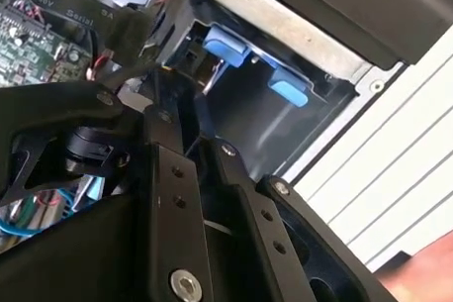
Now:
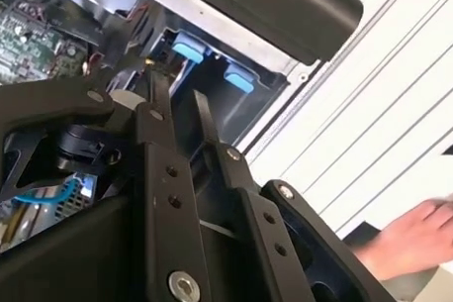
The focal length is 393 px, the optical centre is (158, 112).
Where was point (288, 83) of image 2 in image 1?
[356, 94]
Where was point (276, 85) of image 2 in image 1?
[333, 96]
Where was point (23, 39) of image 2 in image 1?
[18, 42]
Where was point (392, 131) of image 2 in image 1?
[438, 149]
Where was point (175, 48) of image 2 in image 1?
[207, 46]
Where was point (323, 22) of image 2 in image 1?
[411, 11]
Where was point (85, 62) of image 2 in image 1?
[89, 69]
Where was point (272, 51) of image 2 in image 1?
[338, 51]
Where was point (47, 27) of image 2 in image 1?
[46, 28]
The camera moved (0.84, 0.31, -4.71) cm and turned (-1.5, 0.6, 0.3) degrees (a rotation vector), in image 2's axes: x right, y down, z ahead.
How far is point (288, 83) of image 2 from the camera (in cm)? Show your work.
Same point in image 1: (356, 94)
Lens distortion: small
Corrected for the turn = (356, 94) rotated by (1.5, -0.6, -0.3) degrees = (351, 83)
Parallax in x = 351 - 288 = 63 px
Pixels from centre = 351 - 158 = 193 px
Depth = (focal length * move right - pixels from centre * move ahead) / parallax = (393 * 0.84 - 193 * (-4.71)) / 63 = (330.12 - (-909.03)) / 63 = 1239.15 / 63 = 19.7 cm
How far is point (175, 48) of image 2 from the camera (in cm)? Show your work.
Same point in image 1: (207, 46)
Lens distortion: small
Corrected for the turn = (207, 46) rotated by (1.5, -0.6, -0.3) degrees = (203, 35)
Parallax in x = 203 - 175 = 28 px
Pixels from centre = 203 - 158 = 45 px
Depth = (focal length * move right - pixels from centre * move ahead) / parallax = (393 * 0.84 - 45 * (-4.71)) / 28 = (330.12 - (-211.95)) / 28 = 542.07 / 28 = 19.4 cm
